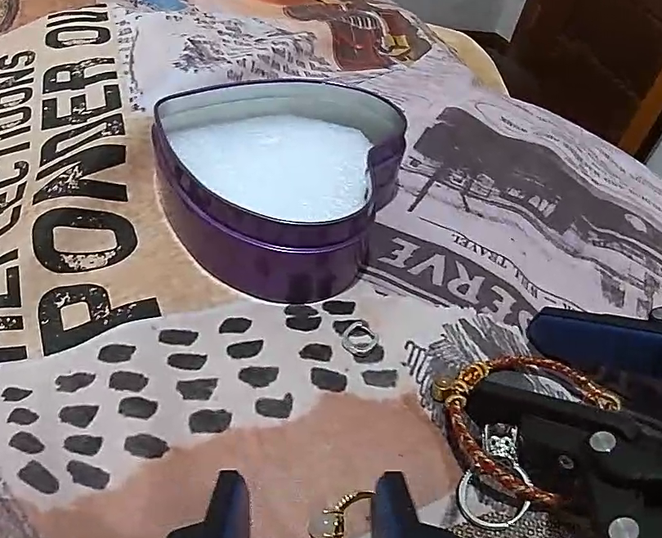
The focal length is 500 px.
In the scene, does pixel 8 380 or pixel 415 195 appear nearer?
pixel 8 380

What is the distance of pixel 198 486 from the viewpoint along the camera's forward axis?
4.40 inches

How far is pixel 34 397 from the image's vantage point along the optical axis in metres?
0.12

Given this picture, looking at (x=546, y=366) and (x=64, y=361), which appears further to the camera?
(x=546, y=366)

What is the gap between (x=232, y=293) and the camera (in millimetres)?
167

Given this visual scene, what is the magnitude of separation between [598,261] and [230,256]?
152 millimetres

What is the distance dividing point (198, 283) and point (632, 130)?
48.57 inches

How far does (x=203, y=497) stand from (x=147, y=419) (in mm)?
27

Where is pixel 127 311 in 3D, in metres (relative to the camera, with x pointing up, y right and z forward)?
(-0.012, -0.065, 0.152)

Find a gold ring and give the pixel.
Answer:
(335, 526)

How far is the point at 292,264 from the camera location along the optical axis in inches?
6.23

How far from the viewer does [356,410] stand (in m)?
0.14

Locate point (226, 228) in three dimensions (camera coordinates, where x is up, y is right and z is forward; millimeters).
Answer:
(13, -33, 157)

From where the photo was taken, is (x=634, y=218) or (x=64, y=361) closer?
(x=64, y=361)

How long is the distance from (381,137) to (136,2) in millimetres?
447

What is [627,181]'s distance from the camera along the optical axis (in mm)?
260

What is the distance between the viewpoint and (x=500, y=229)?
20.2 centimetres

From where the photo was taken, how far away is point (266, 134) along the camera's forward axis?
0.637ft
